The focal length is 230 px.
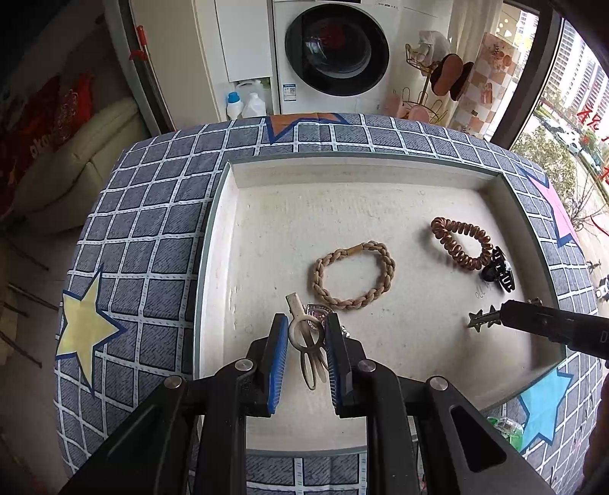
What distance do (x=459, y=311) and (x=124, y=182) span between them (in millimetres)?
390

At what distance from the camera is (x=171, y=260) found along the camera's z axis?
17.7 cm

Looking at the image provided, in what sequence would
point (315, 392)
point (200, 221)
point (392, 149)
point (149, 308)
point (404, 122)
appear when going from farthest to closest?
point (404, 122) → point (392, 149) → point (200, 221) → point (149, 308) → point (315, 392)

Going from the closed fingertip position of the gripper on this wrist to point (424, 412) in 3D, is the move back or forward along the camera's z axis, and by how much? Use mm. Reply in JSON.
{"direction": "back", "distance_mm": 72}

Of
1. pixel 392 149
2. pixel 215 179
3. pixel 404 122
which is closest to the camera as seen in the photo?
pixel 215 179

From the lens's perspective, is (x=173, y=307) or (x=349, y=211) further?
(x=349, y=211)

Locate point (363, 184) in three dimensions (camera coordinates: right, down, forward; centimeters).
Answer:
(5.3, -7.0, 20.6)

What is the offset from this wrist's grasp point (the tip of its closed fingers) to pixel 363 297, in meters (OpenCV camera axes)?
(0.038, -0.010, 0.021)

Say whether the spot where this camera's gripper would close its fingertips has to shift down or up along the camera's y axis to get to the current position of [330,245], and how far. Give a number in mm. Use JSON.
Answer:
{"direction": "up", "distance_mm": 46}

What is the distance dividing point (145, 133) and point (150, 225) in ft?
3.626

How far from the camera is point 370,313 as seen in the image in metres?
0.152

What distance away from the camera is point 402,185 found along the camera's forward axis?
0.206 m

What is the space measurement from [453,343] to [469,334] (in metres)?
0.018

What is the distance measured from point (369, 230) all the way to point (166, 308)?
0.174 m

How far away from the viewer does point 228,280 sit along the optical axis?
166 mm

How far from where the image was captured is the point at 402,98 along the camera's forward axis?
0.992 metres

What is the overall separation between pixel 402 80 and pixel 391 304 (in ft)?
4.314

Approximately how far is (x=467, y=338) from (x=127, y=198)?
367 mm

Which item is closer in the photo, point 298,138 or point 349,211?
point 349,211

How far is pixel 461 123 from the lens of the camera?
27.84 inches

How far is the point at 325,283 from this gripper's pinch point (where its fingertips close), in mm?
39

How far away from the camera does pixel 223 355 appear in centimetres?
14.1

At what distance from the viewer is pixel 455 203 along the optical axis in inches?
7.85

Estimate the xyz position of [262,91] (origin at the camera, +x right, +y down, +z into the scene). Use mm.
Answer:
(-238, -903, 1004)

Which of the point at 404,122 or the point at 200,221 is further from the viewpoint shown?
the point at 404,122

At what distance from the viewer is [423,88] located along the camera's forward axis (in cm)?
90.3

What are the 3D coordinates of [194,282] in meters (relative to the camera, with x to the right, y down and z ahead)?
(-0.087, 0.017, 0.168)
